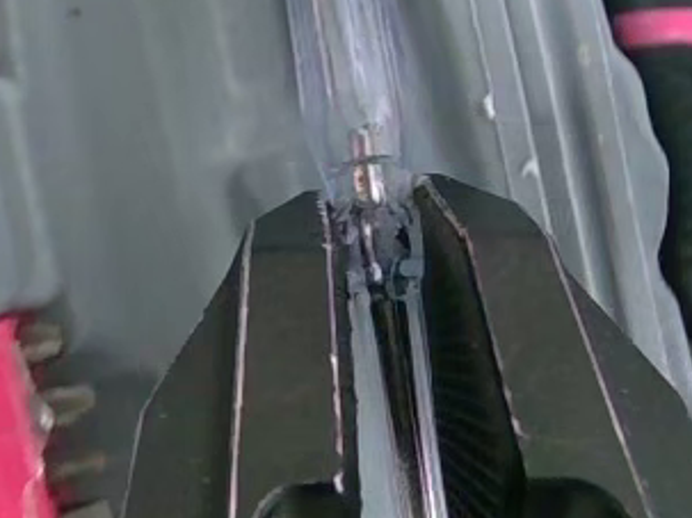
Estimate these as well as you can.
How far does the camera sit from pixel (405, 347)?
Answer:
0.092 m
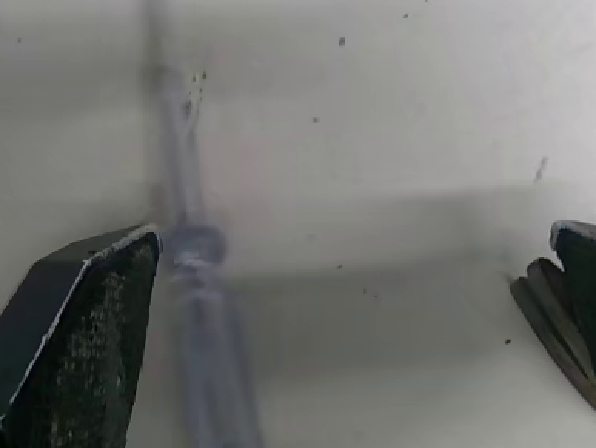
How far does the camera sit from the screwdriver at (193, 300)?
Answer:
0.117 m
